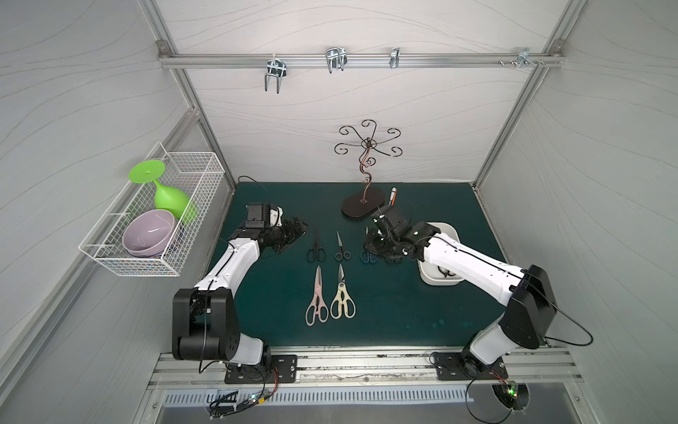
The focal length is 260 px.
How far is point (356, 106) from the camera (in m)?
0.96
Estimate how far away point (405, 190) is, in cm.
121.7
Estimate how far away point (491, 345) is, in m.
0.58
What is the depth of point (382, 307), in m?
0.86
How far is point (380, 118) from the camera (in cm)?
100.5
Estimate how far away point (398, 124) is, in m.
0.99
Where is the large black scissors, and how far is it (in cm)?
(317, 252), 99.7 cm
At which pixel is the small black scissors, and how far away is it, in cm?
(347, 255), 99.4 cm
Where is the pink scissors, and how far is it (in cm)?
(319, 308), 86.4 cm
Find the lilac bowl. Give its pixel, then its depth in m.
(154, 230), 0.646 m
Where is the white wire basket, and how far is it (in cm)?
(157, 219), 62.2 cm
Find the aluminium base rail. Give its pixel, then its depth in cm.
(414, 368), 77.0 cm
